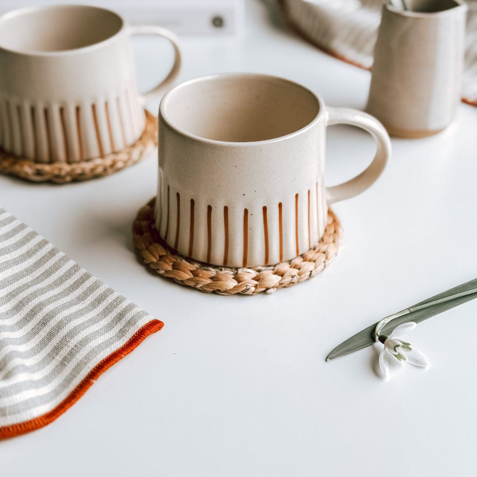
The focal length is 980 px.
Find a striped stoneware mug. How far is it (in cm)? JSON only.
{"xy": [250, 167], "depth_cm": 49.0}
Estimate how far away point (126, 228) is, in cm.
57.9
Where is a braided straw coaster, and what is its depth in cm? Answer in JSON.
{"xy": [231, 275], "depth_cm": 52.3}
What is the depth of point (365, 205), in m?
0.60
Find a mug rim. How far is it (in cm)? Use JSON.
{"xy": [236, 143], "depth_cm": 48.3}
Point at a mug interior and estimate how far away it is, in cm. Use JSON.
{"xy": [239, 107], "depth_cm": 56.9}
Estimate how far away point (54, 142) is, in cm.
60.3
